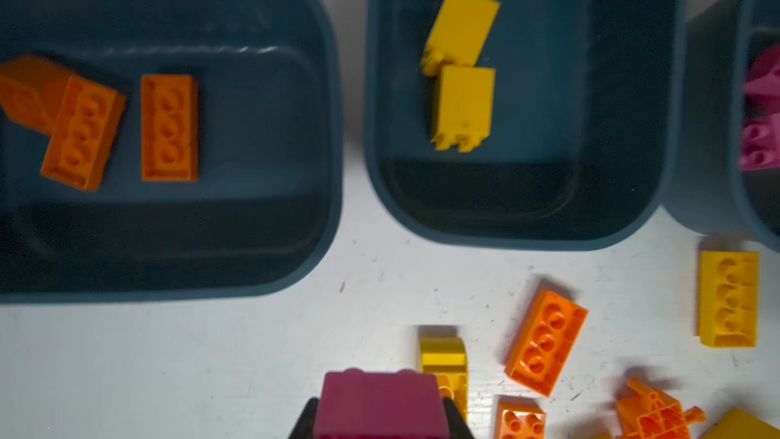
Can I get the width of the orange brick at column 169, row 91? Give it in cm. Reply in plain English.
In reality, the orange brick at column 169, row 91 is 3.6 centimetres wide.
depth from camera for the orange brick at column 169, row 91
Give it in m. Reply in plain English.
The orange brick at column 169, row 91 appears at a camera distance of 0.214 metres.
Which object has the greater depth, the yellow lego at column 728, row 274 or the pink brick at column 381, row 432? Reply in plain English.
Of the pair the yellow lego at column 728, row 274 and the pink brick at column 381, row 432, the one farther out is the yellow lego.
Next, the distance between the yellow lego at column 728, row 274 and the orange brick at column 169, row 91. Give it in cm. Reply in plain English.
Going straight from the yellow lego at column 728, row 274 to the orange brick at column 169, row 91 covers 40.6 centimetres.
